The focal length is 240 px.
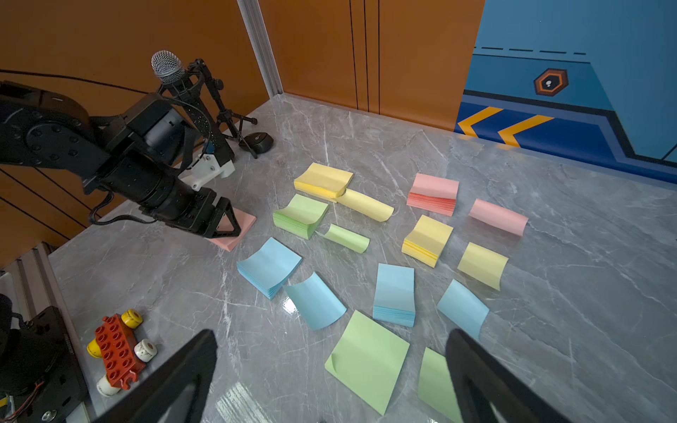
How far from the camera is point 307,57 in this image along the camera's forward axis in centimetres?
70.1

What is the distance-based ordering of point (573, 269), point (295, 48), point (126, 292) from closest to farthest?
point (573, 269)
point (126, 292)
point (295, 48)

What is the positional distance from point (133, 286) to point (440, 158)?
2.057 ft

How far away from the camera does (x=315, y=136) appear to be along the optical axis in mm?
620

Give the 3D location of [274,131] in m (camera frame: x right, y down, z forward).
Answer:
(-0.161, -0.197, 0.671)

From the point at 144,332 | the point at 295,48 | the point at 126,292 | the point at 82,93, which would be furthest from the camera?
the point at 295,48

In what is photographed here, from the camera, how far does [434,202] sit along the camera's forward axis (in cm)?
40.5

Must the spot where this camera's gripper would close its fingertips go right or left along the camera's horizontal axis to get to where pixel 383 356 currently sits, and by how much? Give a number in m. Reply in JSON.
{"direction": "right", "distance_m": 0.063}

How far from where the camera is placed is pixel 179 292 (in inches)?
15.65

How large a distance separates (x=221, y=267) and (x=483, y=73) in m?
0.601

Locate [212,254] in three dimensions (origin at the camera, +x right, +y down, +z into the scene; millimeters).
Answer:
(-218, 82, 436)

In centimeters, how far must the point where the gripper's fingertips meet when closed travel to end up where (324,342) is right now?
24.9

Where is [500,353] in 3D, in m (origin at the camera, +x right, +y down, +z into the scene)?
(0.199, 0.161, 0.278)

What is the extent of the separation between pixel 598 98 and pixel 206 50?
863 millimetres

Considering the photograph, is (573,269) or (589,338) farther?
(573,269)

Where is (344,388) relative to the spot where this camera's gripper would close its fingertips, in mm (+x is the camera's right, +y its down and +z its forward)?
(15, 150, 186)

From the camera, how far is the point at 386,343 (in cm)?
29.4

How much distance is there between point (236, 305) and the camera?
1.204 ft

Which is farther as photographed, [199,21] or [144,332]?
[199,21]

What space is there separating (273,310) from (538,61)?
0.583 metres

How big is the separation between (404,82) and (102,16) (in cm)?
65.6

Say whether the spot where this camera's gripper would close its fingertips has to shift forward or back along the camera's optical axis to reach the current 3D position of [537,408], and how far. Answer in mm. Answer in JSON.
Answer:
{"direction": "back", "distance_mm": 36}

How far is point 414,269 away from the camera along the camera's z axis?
0.358 metres

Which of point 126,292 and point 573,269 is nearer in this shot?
point 573,269

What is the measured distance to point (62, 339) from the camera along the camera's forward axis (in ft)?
1.210

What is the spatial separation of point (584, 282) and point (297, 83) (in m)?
0.814

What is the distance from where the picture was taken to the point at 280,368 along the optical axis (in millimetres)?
304
